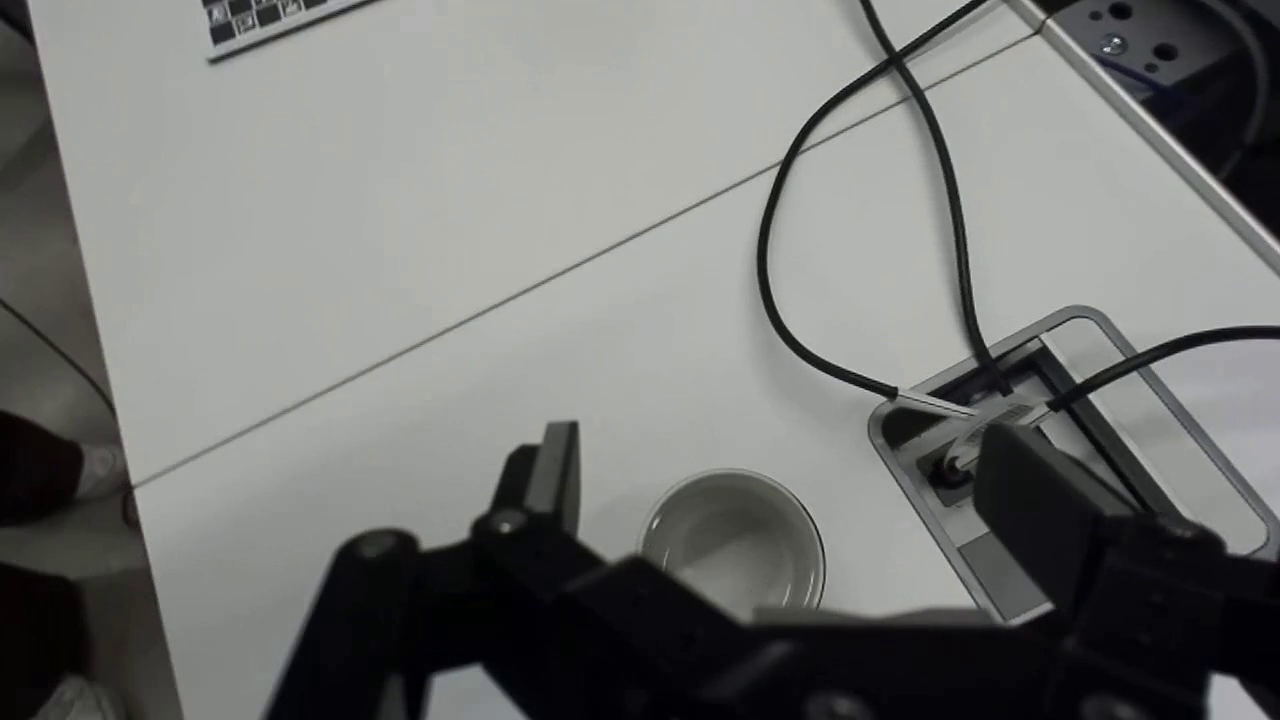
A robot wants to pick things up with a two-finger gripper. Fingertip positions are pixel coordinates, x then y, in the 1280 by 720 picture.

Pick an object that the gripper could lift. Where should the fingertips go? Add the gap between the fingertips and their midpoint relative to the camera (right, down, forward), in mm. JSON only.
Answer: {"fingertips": [[764, 360], [805, 335]], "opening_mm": 29, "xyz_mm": [83, -9, 432]}

